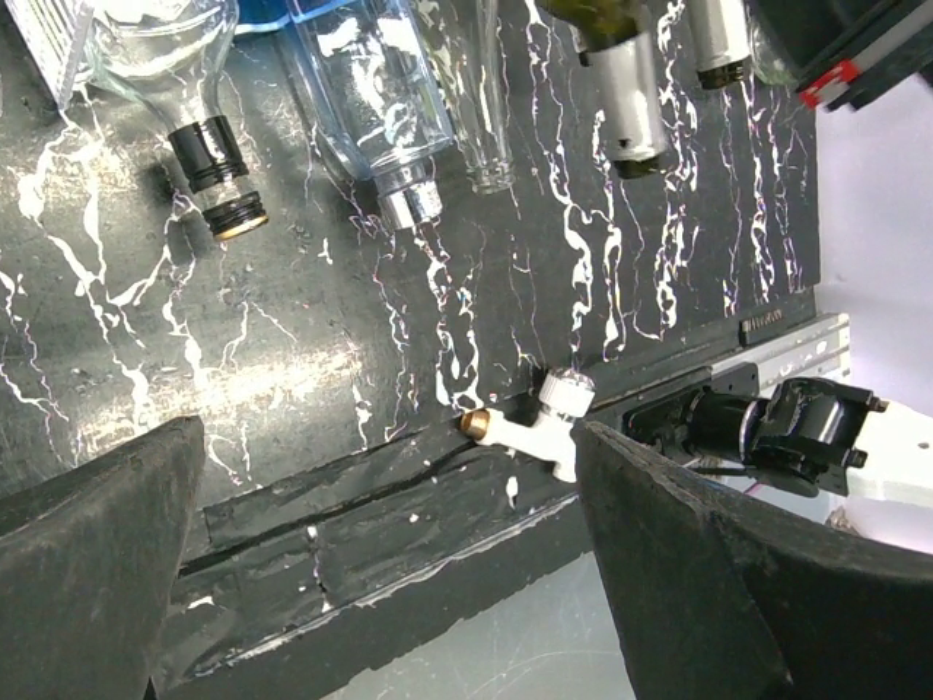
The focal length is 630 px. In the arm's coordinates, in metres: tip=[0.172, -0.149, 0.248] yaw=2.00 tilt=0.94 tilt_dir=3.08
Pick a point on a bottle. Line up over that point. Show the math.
Bottle: at (384, 127)
Going straight down, the gripper lands at: (165, 357)
Error right in the picture: about 0.097 m
Error up in the picture: about 0.120 m
Picture right, in the arm's axes = (cos(yaw), sin(yaw)) = (cos(2.00), sin(2.00)) = (-0.416, 0.909)
Picture up, in the arm's axes = (-sin(yaw), cos(yaw)) = (-0.909, -0.416)
Move = error right * picture right + error up * picture up = 0.097 * (-0.416, 0.909) + 0.120 * (-0.909, -0.416) = (-0.149, 0.038) m
Goal = tip + move = (0.172, -0.149) + (-0.149, 0.038) = (0.023, -0.111) m
Distance to move = sqrt((-0.149)^2 + 0.038^2) = 0.154 m
Lined up to begin with (within 0.02 m)? 0.154 >= 0.02, so no
